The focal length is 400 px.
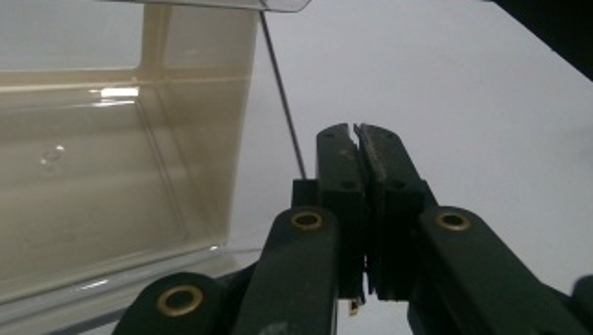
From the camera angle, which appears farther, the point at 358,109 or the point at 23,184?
the point at 358,109

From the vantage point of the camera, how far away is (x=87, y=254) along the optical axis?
0.18 m

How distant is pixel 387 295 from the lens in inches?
3.36

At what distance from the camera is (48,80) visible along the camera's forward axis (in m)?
0.23

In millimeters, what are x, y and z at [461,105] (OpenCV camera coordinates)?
(158, -59, 375)

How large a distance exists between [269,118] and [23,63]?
15.1cm

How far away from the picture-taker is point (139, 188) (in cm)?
20.8

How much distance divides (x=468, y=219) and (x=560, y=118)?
44.7 cm

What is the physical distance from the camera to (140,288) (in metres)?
0.18

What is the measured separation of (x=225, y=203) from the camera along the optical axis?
202 mm

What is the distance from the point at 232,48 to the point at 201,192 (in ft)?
0.27

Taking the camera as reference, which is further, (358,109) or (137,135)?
(358,109)

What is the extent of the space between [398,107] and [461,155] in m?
0.07

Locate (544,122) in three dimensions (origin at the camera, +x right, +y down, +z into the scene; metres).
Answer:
(0.264, -0.048, 0.411)

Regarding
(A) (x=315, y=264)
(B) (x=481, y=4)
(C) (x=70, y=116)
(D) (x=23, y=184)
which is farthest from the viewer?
(B) (x=481, y=4)

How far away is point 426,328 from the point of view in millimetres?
74

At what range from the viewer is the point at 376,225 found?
3.30 inches

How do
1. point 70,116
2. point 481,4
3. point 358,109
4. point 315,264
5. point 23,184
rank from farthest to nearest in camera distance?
point 481,4
point 358,109
point 70,116
point 23,184
point 315,264

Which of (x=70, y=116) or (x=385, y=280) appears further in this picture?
(x=70, y=116)

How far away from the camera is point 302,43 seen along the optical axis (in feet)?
1.19

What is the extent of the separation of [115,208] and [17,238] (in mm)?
39

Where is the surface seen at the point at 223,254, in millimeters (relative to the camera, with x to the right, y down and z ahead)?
(-35, 43, 198)

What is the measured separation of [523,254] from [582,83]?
403 millimetres
